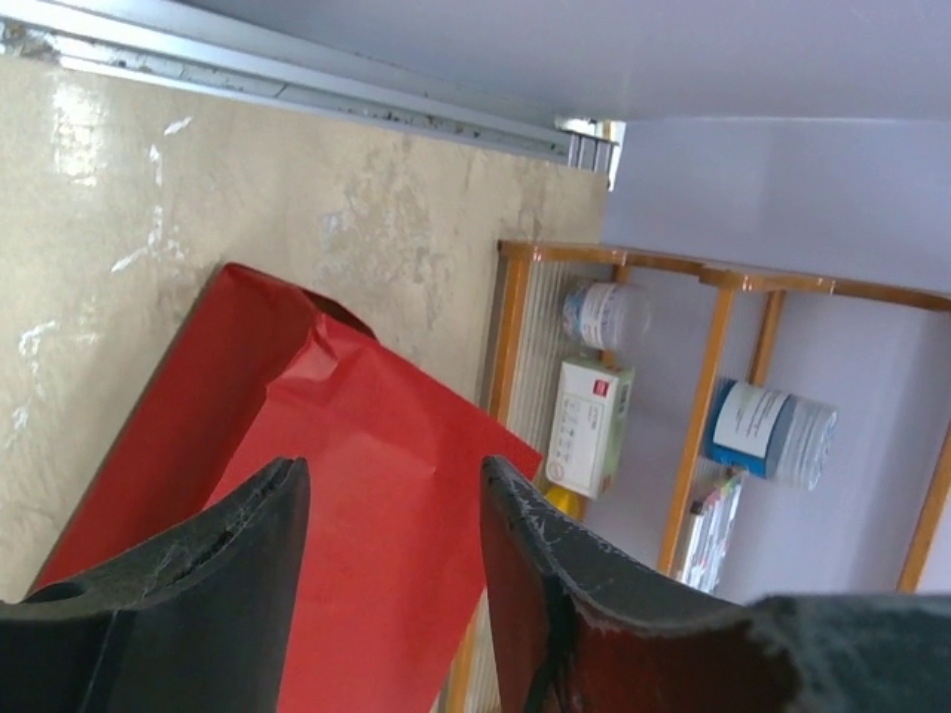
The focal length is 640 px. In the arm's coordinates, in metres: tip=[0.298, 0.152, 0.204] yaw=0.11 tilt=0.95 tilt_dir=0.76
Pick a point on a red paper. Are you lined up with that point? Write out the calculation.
Red paper: pixel (278, 382)
Going straight down, the gripper lands at: (64, 319)
Offset right in the image ≈ 0.051 m
Offset up in the image ≈ -0.023 m
Image right, in the arm's axes = (cos(yaw), sin(yaw)) = (cos(0.11), sin(0.11)) = (0.994, 0.110)
Image up, in the arm's axes = (-sin(yaw), cos(yaw)) = (-0.110, 0.994)
Move = offset right * image right + offset up * image up = 0.051 * (0.994, 0.110) + (-0.023) * (-0.110, 0.994) = (0.053, -0.017) m
Goal = tip + move = (0.298, 0.152) + (0.053, -0.017) = (0.351, 0.135) m
Length of the move = sqrt(0.053^2 + (-0.017)^2) = 0.056 m
Lined up (within 0.02 m)? 0.056 >= 0.02, so no
